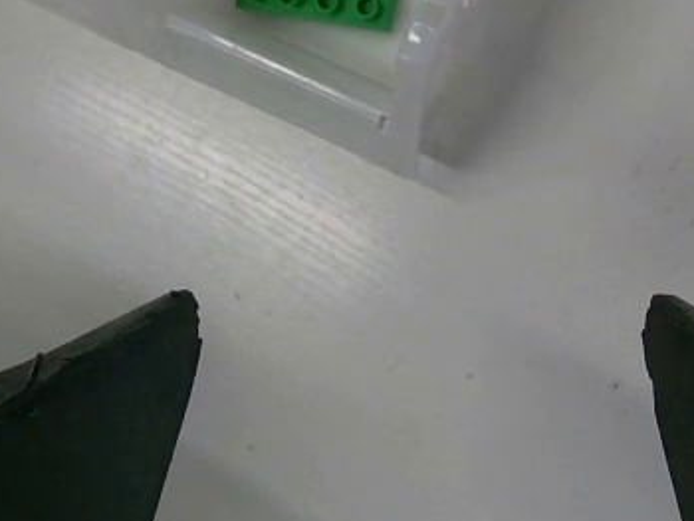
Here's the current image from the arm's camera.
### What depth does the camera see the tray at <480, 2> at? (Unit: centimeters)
Approximately 23.4 centimeters.

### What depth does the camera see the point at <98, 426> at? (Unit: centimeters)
Approximately 11.4 centimeters.

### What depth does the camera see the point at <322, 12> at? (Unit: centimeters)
Approximately 30.3 centimeters.

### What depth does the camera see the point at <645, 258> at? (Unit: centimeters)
Approximately 28.8 centimeters.

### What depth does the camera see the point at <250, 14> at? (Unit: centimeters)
Approximately 31.9 centimeters.

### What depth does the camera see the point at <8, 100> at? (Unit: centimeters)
Approximately 37.2 centimeters.

